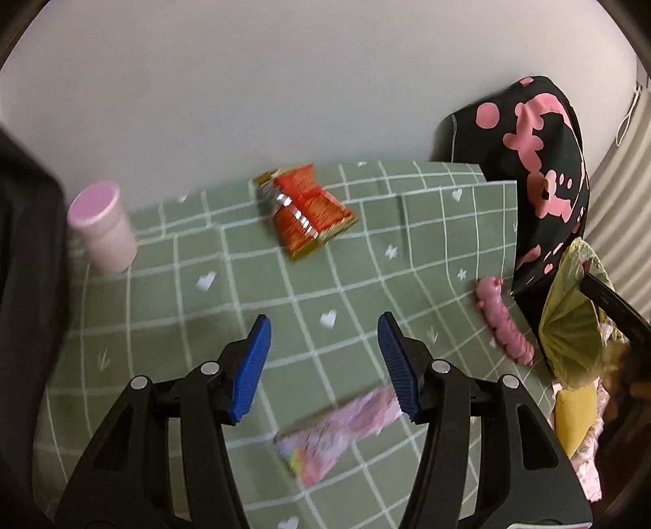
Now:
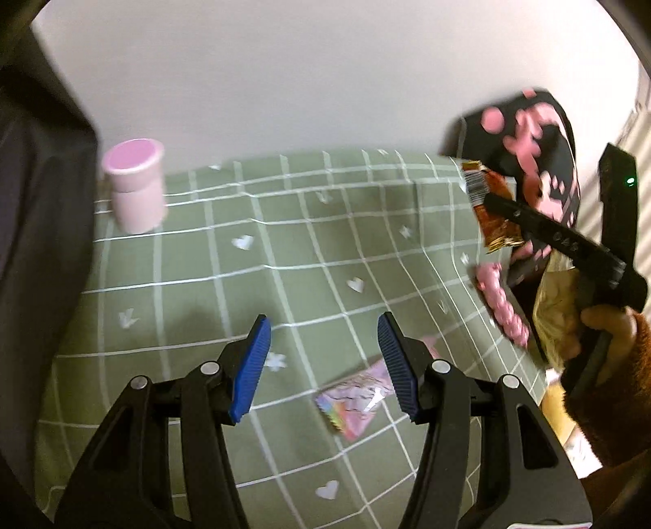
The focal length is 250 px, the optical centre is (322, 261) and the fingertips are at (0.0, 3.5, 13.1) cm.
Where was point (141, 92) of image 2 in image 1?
[95, 137]
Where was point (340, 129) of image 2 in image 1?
[311, 145]
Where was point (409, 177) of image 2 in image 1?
[393, 190]
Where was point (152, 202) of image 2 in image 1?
[123, 242]
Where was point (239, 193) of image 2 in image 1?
[208, 225]
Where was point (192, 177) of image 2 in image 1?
[161, 211]
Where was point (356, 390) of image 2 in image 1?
[320, 435]
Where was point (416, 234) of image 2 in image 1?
[403, 252]
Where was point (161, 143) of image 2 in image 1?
[121, 184]
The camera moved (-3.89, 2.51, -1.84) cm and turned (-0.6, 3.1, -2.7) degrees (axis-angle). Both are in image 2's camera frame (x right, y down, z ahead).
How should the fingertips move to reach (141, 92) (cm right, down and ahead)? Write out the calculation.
In image 1: (95, 137)
Lens distortion: too large to triangulate
Depth ≈ 12.9 cm
Right of the camera ≈ -14.9 cm
Down from the camera ≈ -13.9 cm
From the fingertips = (right, down, depth) - fingertips = (-14.9, -13.9, 12.9) - (0.0, 3.5, 13.1) = (-14.9, -17.4, -0.2) cm
Between the fingers? no
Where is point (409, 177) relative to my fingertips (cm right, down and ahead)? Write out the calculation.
In image 1: (393, 190)
Lens distortion: too large to triangulate
Depth ≈ 27.7 cm
Right of the camera ≈ 10.4 cm
Down from the camera ≈ -10.1 cm
From the fingertips = (right, down, depth) - fingertips = (10.4, -10.1, 27.7) - (0.0, 3.5, 13.1) = (10.4, -13.6, 14.6) cm
Between the fingers? no
